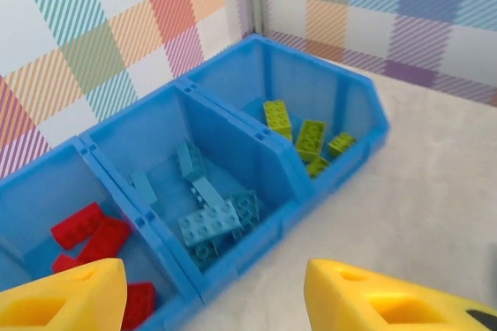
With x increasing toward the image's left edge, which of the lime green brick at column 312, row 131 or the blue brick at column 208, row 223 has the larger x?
the blue brick

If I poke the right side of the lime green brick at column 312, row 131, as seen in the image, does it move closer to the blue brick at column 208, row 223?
yes

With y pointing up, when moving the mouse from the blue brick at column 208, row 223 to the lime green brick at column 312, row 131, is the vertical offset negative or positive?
positive

